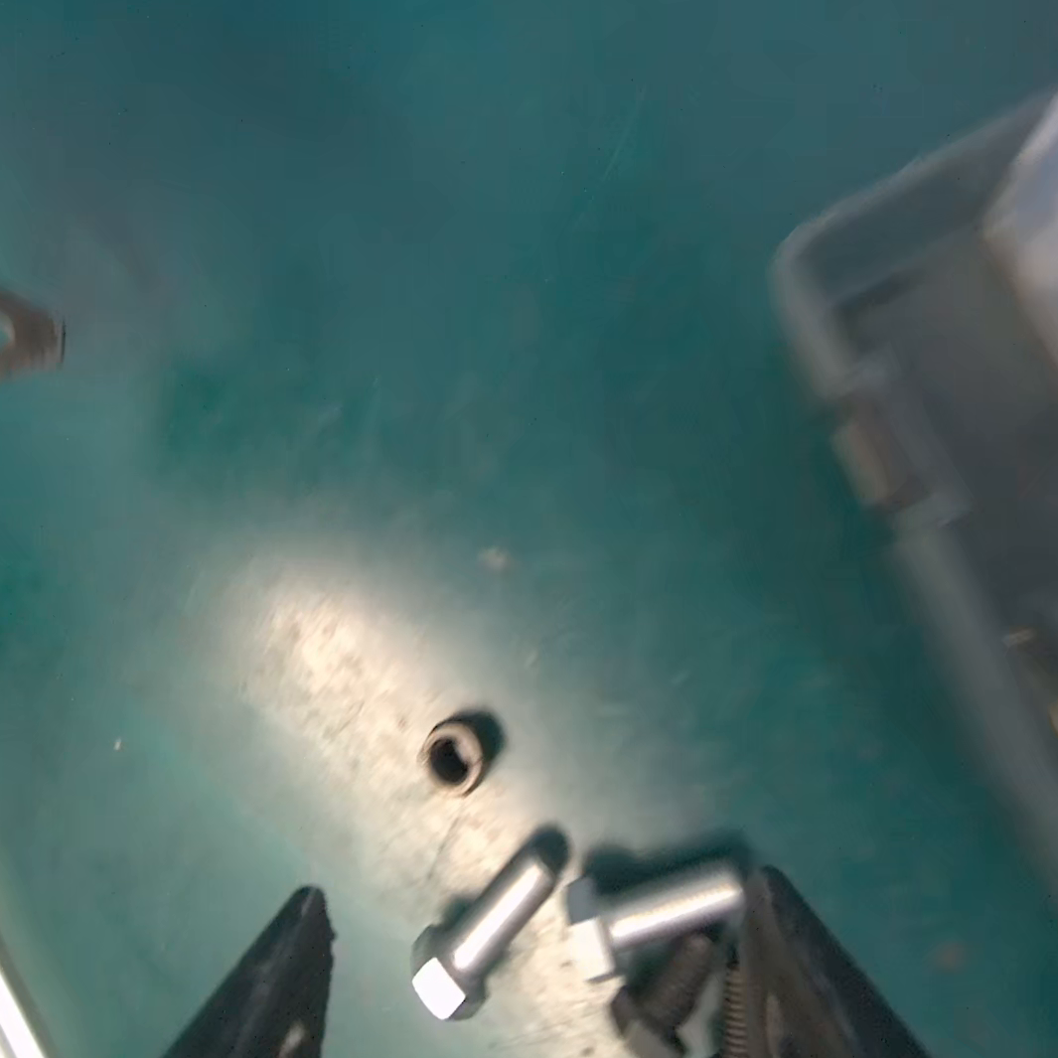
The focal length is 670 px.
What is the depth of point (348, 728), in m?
0.238
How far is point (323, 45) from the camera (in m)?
0.257
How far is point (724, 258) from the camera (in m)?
0.210
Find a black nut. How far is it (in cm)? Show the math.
Pixel: (456, 751)
Edge pixels: (432, 779), (482, 728)
Apparent span = sqrt((482 - 432)^2 + (779 - 728)^2) = 71 px
Real span: about 2.3 cm
Distance from the camera = focal length * real span / apparent span = 670 * 2.3 / 71 = 21.7 cm
